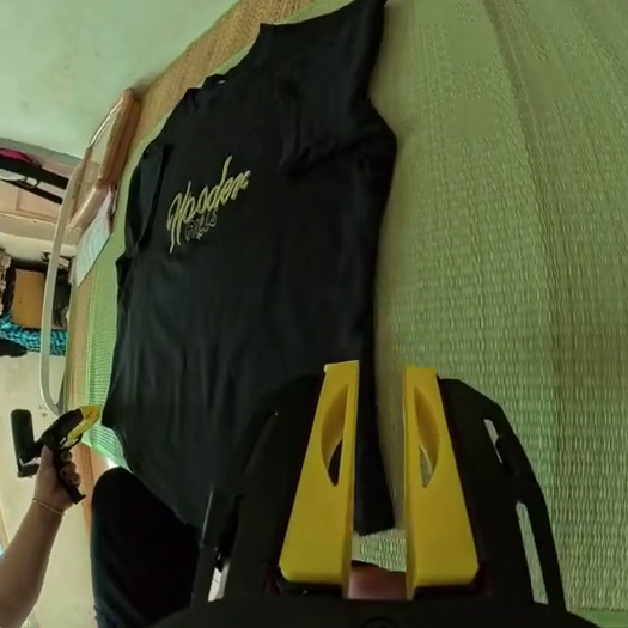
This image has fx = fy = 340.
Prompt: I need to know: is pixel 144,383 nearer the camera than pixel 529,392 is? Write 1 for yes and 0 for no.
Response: 0

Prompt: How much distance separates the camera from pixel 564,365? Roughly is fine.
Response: Maybe 19 cm.

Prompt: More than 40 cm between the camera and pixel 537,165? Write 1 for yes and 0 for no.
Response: 0

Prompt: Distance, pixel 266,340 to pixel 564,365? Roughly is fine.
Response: Approximately 31 cm.

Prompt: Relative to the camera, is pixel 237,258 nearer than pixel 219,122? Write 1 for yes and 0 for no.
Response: 1

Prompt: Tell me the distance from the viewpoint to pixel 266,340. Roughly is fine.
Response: About 40 cm.

